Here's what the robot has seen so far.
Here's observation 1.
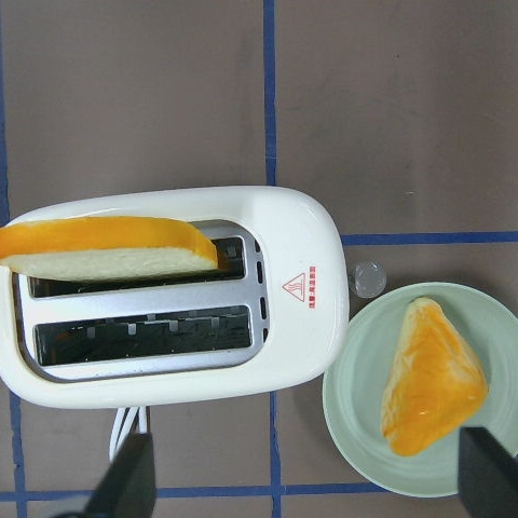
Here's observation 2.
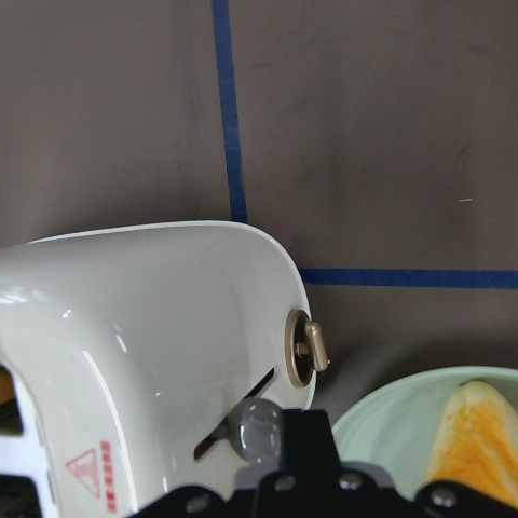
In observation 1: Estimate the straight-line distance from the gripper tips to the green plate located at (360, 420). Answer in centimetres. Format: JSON {"value_cm": 33}
